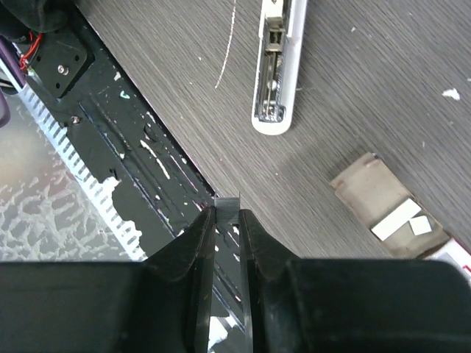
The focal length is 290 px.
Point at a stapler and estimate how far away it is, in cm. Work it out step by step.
Pixel: (282, 18)
Endpoints: (257, 63), (298, 69)
Size in pixels = sqrt((298 - 257)**2 + (69 - 63)**2) = 41 px
Real size ~ 2.9 cm
Distance from the camera = focal length * real size / size in pixels = 290 * 2.9 / 41 = 20.5 cm
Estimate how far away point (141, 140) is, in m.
0.295
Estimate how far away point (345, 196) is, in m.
0.232
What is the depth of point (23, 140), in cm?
35.3
